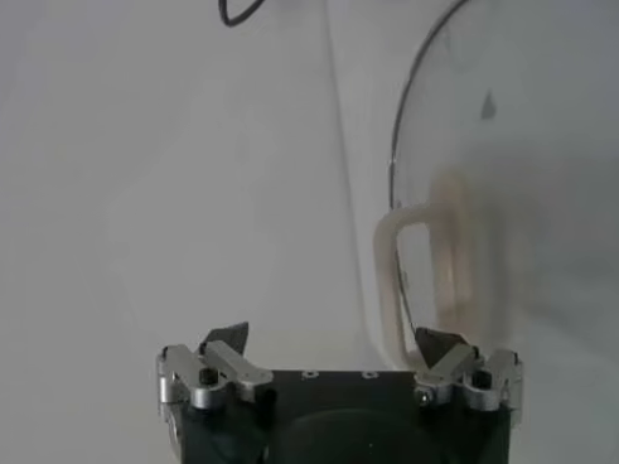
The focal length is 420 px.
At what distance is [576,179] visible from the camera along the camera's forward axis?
15.5 centimetres

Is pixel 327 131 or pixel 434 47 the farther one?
pixel 327 131

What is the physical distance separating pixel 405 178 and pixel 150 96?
0.276m

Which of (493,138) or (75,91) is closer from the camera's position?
(493,138)

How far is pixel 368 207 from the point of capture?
41.3cm

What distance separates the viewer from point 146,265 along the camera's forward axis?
0.445 m

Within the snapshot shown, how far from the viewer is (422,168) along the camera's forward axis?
272 mm

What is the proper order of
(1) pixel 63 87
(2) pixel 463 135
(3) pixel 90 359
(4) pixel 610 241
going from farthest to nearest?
(3) pixel 90 359 > (1) pixel 63 87 > (2) pixel 463 135 > (4) pixel 610 241

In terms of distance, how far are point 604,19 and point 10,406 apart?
0.578 metres

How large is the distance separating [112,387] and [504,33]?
0.489m

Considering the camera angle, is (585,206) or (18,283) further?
(18,283)

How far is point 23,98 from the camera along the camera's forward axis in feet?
1.302

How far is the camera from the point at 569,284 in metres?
0.168

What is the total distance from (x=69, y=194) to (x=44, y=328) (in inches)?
5.71

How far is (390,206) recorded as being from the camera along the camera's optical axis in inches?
13.35

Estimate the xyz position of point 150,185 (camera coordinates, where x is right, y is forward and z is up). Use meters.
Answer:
(-0.166, 0.433, 0.048)

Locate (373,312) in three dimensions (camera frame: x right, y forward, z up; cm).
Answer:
(7.3, 47.0, -9.1)

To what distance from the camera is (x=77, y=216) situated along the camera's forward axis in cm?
42.4

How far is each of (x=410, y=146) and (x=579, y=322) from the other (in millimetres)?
156

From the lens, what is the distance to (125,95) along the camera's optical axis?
41.4 cm

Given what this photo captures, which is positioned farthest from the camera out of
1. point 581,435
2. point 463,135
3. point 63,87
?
point 63,87

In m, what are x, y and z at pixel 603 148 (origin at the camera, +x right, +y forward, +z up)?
(0.101, 0.141, 0.029)

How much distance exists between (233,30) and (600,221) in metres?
0.388
